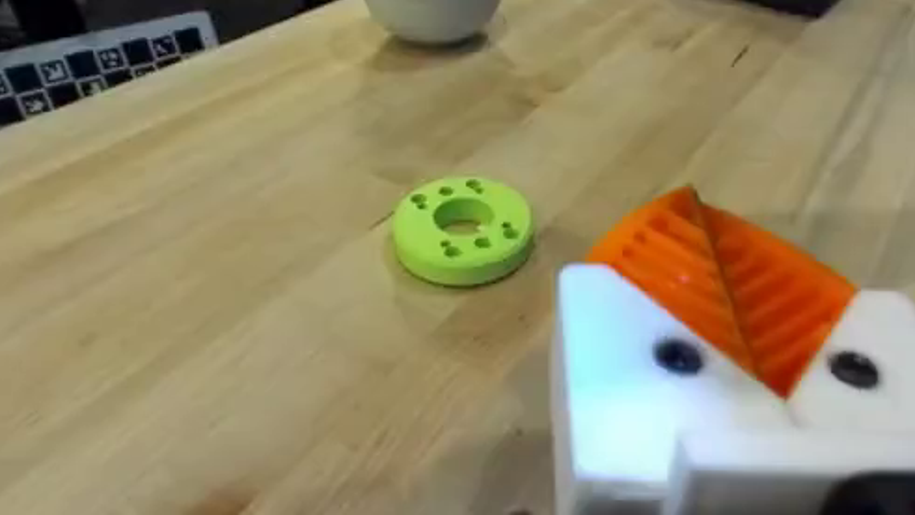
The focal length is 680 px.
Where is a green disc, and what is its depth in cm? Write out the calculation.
Pixel: (464, 217)
Edges: (394, 232), (532, 232)
Span in the image = 532 - 394 = 138 px
True span: about 8.4 cm
Distance from the camera = focal length * true span / span in the image = 680 * 8.4 / 138 = 41.4 cm
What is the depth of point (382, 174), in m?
0.497
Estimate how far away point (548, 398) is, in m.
0.344
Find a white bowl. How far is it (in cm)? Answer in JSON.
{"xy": [427, 13], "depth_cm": 61.9}
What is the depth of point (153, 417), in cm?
32.9
